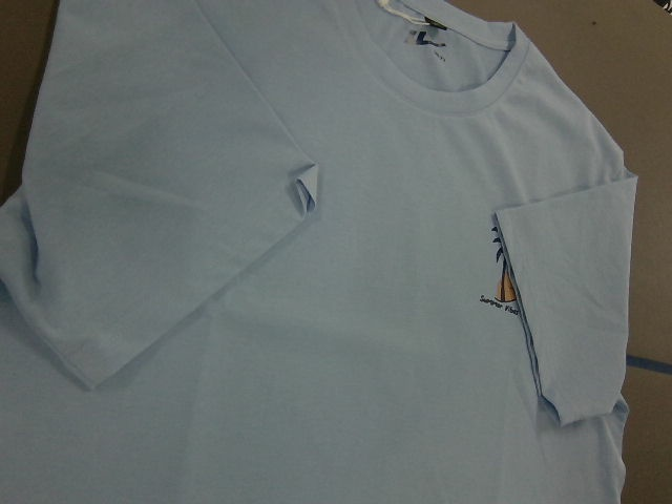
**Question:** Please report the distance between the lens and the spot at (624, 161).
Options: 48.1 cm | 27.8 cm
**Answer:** 48.1 cm

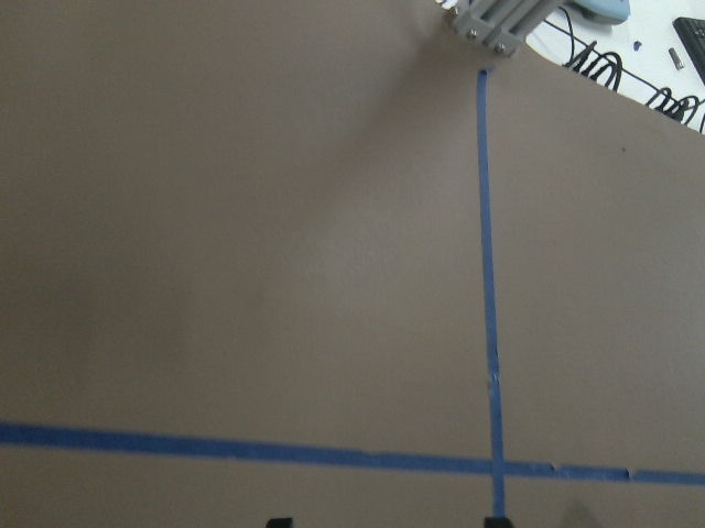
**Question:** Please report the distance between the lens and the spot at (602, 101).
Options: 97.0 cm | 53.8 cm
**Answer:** 53.8 cm

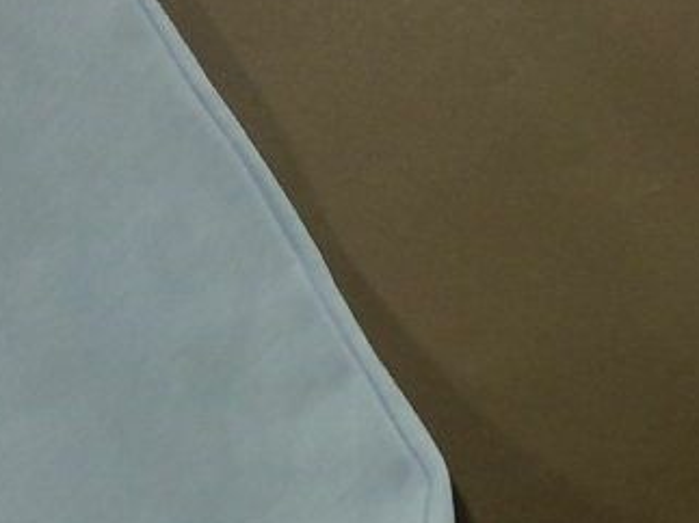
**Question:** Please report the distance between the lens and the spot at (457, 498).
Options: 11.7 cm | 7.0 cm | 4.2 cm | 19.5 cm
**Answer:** 19.5 cm

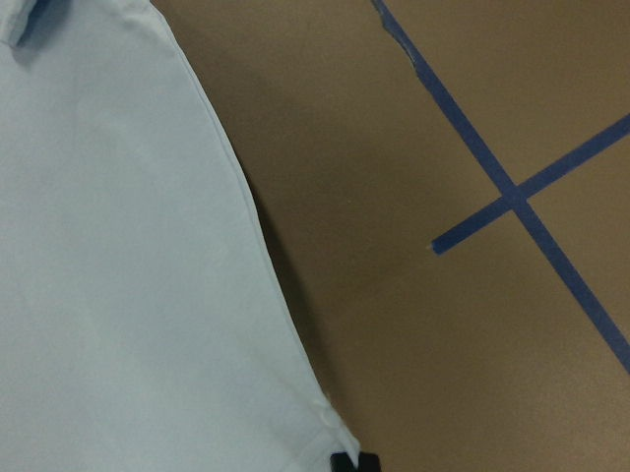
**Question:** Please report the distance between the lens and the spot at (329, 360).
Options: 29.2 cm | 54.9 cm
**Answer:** 29.2 cm

